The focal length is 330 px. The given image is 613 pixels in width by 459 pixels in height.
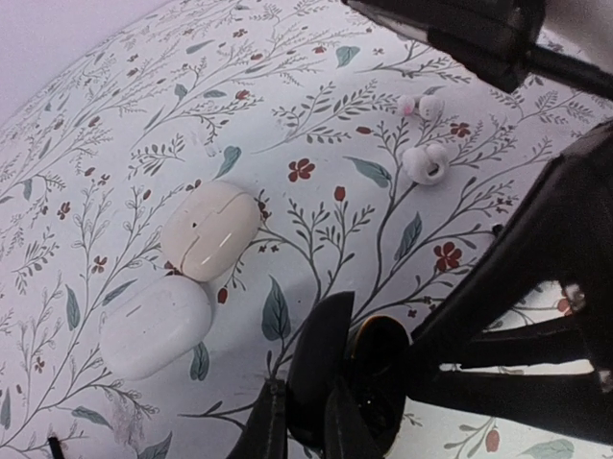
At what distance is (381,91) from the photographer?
8.29 inches

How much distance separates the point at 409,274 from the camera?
15.1 centimetres

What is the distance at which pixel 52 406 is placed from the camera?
0.473 ft

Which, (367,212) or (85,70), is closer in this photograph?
(367,212)

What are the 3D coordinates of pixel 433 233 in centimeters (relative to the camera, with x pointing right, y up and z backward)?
(6.4, -0.2, -15.8)

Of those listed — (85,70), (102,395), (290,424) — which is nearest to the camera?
(290,424)

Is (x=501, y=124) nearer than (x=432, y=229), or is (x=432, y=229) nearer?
(x=432, y=229)

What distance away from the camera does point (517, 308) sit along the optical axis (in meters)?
0.132

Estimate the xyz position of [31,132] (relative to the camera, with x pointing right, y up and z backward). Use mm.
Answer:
(-349, 121, -302)

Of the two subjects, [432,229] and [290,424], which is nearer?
[290,424]

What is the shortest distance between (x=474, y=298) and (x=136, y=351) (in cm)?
13.9

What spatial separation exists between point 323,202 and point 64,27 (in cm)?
48.3

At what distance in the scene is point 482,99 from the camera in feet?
0.638

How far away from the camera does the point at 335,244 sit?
16.5 centimetres

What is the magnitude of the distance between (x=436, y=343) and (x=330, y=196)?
0.109 meters

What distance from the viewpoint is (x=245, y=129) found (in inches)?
8.46

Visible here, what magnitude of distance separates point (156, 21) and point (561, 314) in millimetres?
530

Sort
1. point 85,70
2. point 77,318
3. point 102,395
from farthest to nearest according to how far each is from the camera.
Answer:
point 85,70, point 77,318, point 102,395

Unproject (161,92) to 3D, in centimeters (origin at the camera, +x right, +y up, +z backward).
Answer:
(-13.1, 12.4, -26.1)

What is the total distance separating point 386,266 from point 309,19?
0.258 m

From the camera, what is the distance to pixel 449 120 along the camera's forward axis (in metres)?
0.190

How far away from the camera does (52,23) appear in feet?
1.012

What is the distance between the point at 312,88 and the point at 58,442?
0.297 metres
